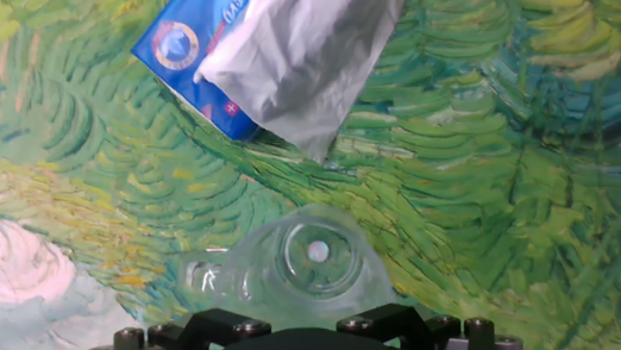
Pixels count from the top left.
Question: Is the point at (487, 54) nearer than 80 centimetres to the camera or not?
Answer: yes

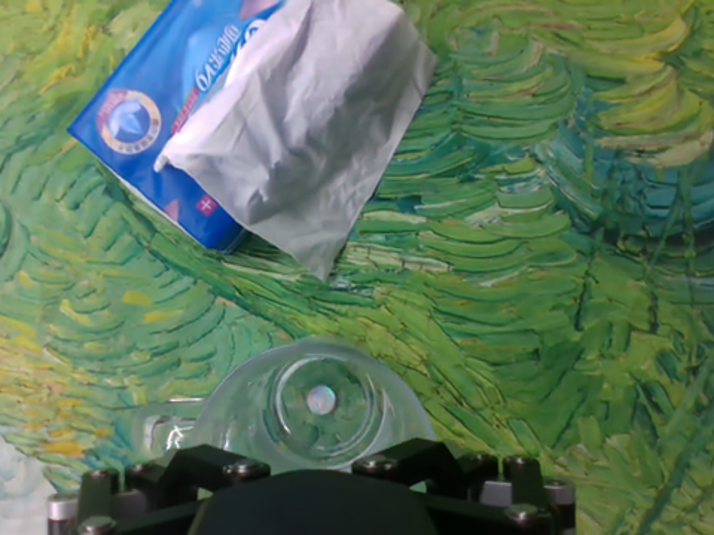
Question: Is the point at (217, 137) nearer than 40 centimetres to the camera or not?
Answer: yes

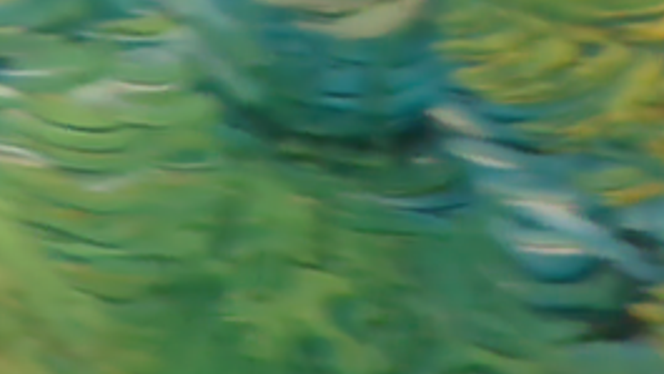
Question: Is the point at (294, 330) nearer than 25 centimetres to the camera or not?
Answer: no

